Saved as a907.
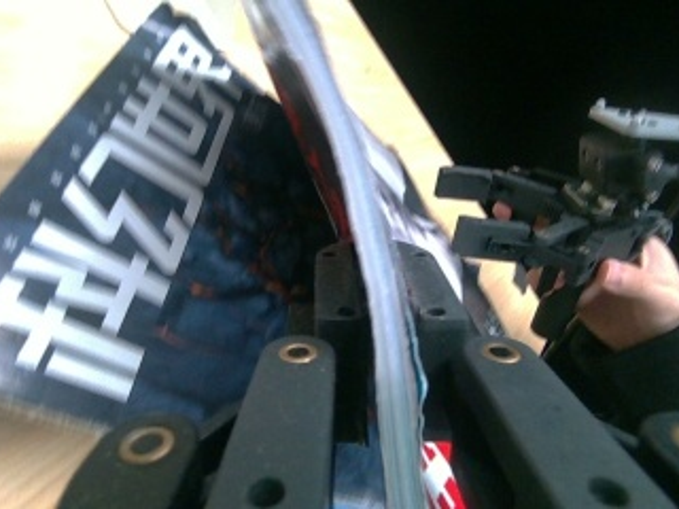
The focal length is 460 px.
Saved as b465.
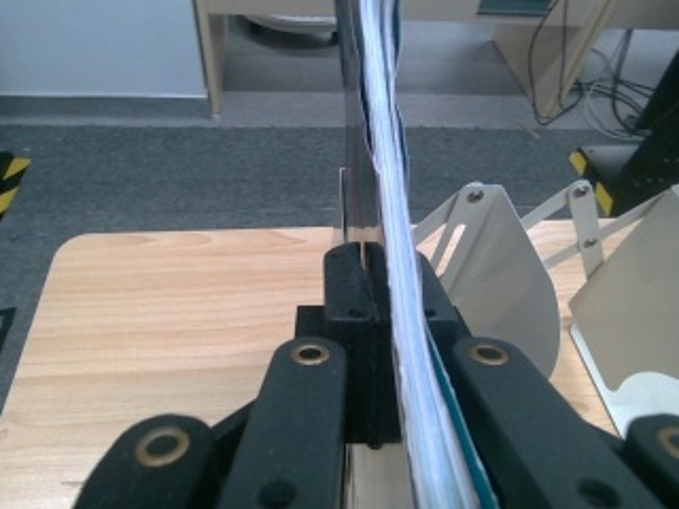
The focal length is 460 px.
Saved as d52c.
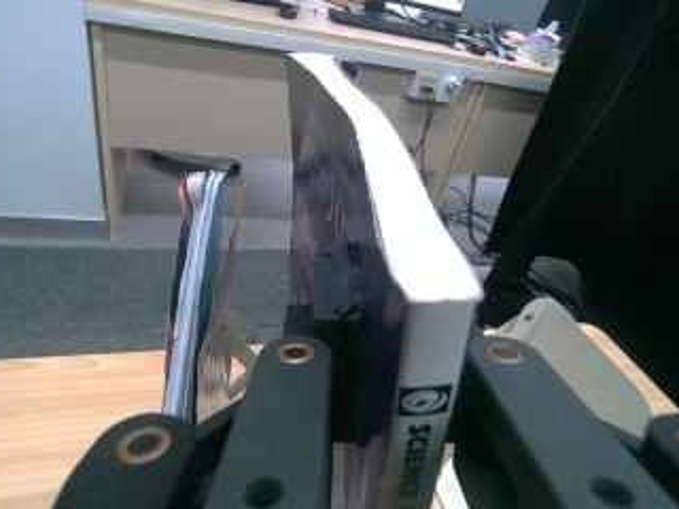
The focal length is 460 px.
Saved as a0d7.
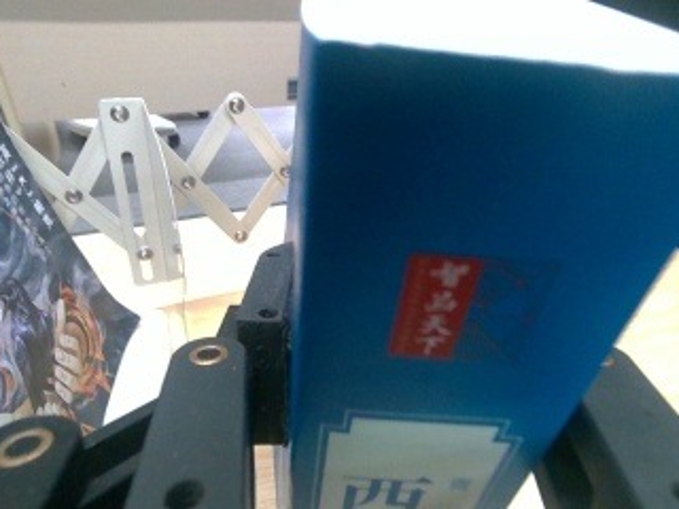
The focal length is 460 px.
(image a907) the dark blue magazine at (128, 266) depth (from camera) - 14 cm
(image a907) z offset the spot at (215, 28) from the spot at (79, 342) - 21 cm
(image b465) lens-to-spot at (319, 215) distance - 130 cm
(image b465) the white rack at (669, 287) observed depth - 28 cm
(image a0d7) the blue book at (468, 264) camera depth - 5 cm
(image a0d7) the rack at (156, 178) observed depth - 28 cm
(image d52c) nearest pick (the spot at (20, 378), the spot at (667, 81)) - The spot at (20, 378)
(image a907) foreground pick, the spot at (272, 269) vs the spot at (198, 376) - The spot at (198, 376)
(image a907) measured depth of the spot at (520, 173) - 35 cm
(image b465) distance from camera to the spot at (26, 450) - 29 cm
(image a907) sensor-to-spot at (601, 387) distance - 33 cm
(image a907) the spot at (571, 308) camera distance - 31 cm
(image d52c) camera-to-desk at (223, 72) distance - 131 cm
